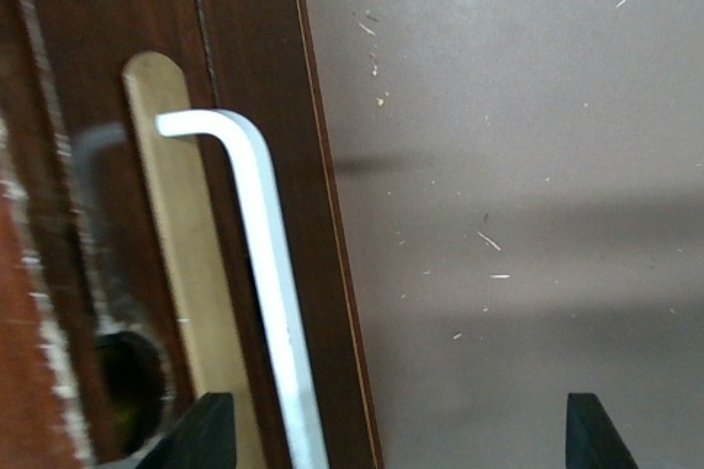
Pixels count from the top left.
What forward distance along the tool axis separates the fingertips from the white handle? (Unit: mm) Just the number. 21
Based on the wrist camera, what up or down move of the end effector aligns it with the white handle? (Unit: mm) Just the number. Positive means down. -70
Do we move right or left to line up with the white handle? left
